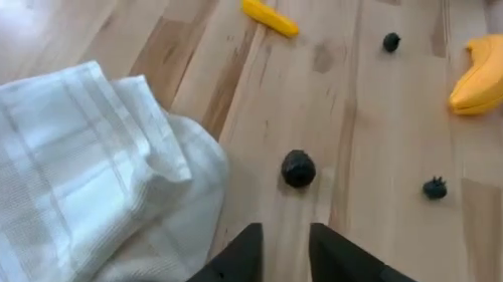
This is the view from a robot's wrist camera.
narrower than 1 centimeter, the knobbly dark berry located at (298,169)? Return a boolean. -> False
